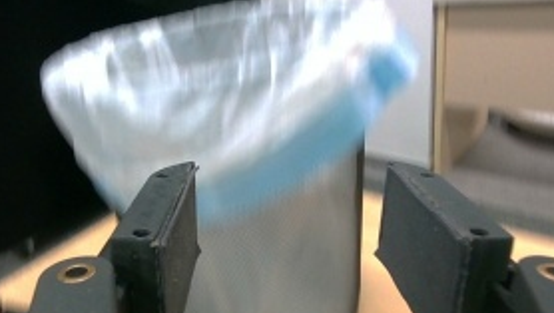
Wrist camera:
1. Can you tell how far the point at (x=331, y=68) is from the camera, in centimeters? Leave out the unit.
21.9
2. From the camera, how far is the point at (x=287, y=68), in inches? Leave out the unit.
8.4
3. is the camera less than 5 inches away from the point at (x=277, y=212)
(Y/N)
N
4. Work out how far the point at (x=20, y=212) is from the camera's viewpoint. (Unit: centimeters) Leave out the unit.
132.7
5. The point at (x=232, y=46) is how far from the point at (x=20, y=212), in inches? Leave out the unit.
48.4
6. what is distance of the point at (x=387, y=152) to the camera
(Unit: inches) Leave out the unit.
70.5
